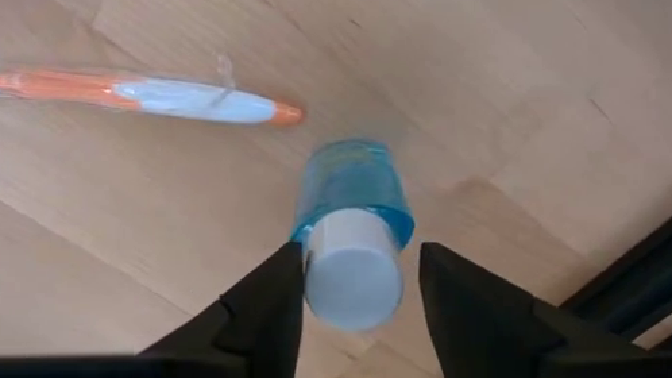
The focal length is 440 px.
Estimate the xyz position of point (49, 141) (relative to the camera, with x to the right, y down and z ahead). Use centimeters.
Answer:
(-12.0, -2.0, 17.8)

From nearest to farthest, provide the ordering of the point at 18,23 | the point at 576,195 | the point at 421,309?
1. the point at 18,23
2. the point at 576,195
3. the point at 421,309

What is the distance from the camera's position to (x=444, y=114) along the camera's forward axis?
0.171m

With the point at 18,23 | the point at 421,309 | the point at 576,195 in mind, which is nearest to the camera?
the point at 18,23

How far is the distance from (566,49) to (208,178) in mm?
148

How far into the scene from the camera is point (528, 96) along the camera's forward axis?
0.551ft

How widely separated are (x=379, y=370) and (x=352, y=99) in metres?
0.142

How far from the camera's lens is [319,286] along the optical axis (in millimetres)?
98

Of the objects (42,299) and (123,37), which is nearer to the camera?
(123,37)

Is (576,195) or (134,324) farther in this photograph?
(134,324)

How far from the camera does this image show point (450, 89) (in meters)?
0.167

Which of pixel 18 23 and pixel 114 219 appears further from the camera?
pixel 114 219

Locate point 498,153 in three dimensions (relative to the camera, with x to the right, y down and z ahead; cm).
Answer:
(6.5, -1.4, 17.7)

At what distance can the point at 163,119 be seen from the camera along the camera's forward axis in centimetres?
17.4

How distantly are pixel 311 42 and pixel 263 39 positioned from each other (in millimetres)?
17

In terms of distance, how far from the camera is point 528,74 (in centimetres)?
16.4

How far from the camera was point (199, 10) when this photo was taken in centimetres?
15.7

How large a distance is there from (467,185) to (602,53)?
0.224ft

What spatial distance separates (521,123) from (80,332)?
232 mm

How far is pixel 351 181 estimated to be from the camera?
13.4 cm

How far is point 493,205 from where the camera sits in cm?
18.7

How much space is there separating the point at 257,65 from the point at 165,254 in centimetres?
9.8

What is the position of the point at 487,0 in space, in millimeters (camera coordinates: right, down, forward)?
(53, -66, 154)
